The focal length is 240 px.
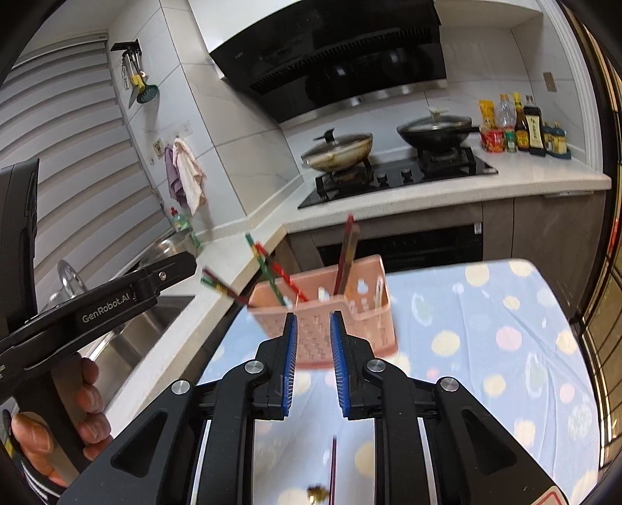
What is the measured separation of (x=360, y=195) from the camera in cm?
80.8

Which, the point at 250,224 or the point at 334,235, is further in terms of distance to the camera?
the point at 250,224

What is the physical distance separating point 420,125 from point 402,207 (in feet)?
1.24

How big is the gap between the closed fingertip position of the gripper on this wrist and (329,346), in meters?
0.21

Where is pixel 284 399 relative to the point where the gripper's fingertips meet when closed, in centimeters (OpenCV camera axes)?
(-1.0, 0.8, -6.2)

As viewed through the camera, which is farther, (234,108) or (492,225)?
(234,108)

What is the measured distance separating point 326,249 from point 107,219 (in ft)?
3.09

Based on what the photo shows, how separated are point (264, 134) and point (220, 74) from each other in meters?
0.39

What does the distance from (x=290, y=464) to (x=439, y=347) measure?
271 mm

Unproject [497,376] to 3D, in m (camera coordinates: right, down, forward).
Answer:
(0.249, 0.156, 0.226)

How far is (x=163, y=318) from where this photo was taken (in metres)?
0.72

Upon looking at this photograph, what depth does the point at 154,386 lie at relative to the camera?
34.8cm

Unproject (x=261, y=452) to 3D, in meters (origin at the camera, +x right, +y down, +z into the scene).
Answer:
(-0.073, 0.272, 0.257)

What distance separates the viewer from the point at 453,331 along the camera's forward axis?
322 mm

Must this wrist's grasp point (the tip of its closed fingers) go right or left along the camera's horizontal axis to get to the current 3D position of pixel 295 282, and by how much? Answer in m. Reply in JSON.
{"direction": "left", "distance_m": 0.025}

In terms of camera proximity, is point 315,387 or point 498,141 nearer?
point 315,387

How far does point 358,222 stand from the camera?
0.76 metres

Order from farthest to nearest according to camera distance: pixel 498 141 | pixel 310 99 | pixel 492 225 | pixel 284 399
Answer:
pixel 310 99 > pixel 498 141 > pixel 492 225 > pixel 284 399

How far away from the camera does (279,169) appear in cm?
114.3

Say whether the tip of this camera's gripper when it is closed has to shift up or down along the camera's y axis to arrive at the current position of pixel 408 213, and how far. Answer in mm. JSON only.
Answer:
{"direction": "up", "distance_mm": 183}

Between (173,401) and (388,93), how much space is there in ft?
4.04

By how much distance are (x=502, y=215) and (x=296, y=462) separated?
81.5 centimetres

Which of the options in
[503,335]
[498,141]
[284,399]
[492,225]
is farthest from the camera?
[498,141]

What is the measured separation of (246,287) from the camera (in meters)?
0.65

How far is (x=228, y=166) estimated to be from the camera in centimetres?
81.5

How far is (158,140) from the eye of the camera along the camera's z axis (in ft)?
2.59

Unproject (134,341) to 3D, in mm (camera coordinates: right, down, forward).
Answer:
(-654, 294, 670)
